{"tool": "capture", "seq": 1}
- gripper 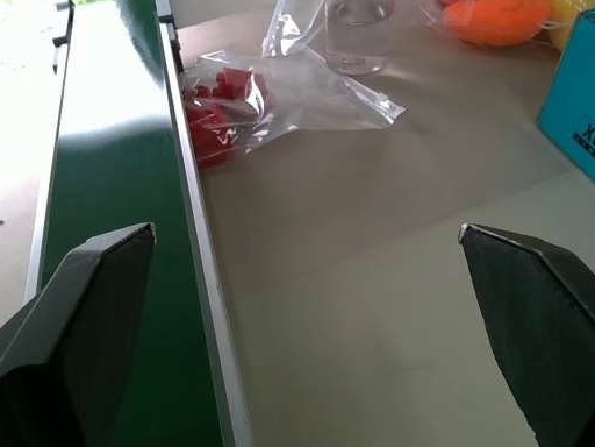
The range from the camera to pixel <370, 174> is 13.3 inches.
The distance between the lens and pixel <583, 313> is 2.7 inches.
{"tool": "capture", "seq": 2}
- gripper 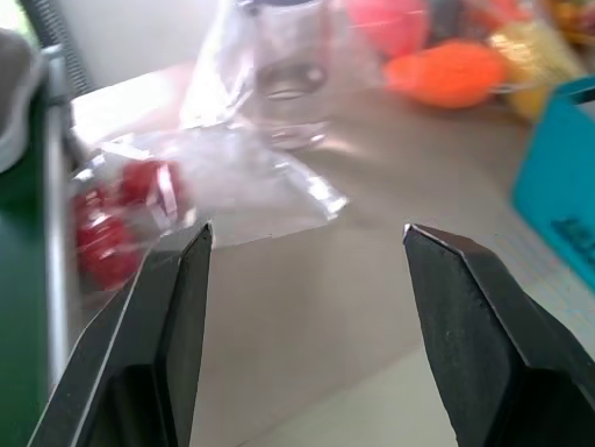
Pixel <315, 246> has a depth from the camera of 11.8 inches.
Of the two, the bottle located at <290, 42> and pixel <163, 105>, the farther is pixel <163, 105>.
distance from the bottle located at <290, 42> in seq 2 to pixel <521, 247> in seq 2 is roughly 8.0 inches
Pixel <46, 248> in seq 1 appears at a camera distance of 8.4 inches.
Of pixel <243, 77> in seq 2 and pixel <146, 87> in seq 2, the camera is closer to pixel <243, 77> in seq 2.
